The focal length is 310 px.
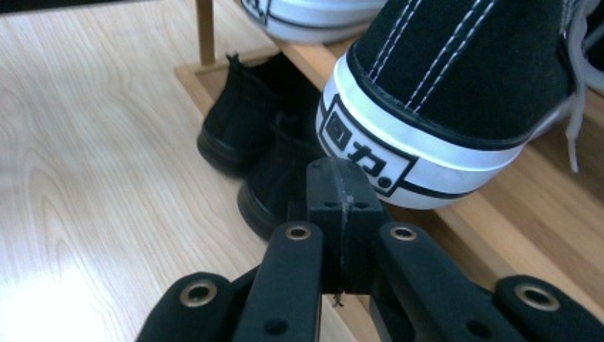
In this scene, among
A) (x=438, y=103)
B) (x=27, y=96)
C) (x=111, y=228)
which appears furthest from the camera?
(x=27, y=96)

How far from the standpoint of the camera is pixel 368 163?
138mm

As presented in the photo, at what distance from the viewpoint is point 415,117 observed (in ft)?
0.421

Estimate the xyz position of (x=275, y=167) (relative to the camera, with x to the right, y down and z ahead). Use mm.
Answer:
(-21, -3, 258)

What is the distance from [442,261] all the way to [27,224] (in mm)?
347

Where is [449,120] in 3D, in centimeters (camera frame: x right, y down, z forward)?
(6.2, -2.1, 12.9)

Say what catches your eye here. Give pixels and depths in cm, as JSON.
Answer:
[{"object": "boots", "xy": [250, 128], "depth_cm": 29.1}]

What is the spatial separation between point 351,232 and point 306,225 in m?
0.013

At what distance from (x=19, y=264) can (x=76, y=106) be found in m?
0.189

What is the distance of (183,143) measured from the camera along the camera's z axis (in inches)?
14.27

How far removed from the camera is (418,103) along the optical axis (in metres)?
0.129

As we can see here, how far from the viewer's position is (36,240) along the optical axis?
0.269 meters

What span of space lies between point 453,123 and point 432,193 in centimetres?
3.2

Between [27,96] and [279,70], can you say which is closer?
[279,70]

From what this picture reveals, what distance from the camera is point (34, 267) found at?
0.843 feet

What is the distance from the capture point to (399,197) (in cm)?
14.4

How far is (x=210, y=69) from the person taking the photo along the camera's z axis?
0.432 meters

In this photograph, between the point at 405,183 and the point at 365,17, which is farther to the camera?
the point at 365,17
